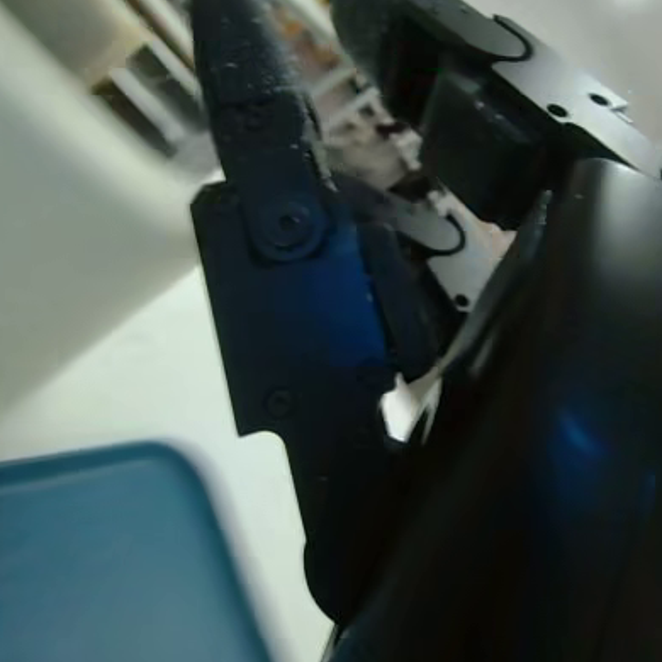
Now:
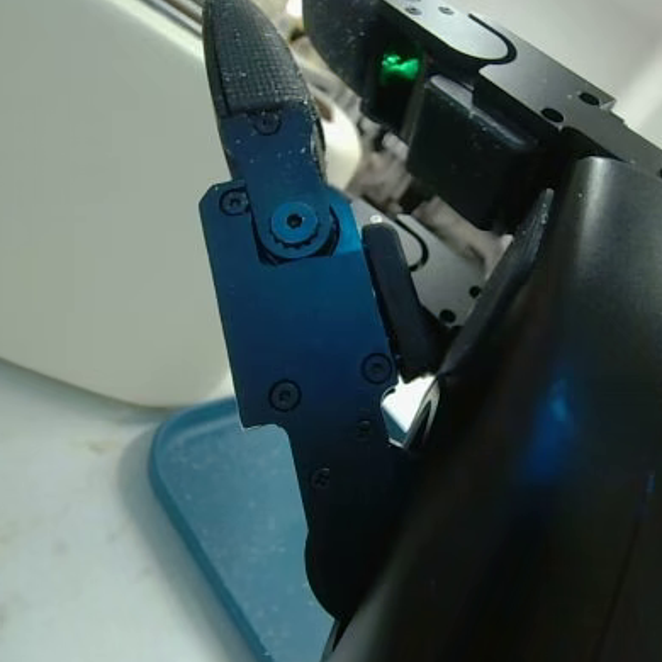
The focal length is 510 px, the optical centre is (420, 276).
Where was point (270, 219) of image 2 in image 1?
moved
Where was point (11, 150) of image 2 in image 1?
out of view
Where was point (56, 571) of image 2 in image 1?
out of view
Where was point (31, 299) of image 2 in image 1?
out of view
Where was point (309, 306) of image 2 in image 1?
moved
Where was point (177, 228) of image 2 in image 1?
out of view
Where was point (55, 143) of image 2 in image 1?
out of view
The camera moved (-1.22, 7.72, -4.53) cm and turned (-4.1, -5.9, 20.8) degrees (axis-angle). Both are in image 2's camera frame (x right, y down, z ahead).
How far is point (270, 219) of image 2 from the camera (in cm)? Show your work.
In image 1: it moved, so can't triangulate
Depth ≈ 7.5 cm
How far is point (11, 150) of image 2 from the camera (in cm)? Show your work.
In image 1: out of view, so can't triangulate
Depth ≈ 19.9 cm
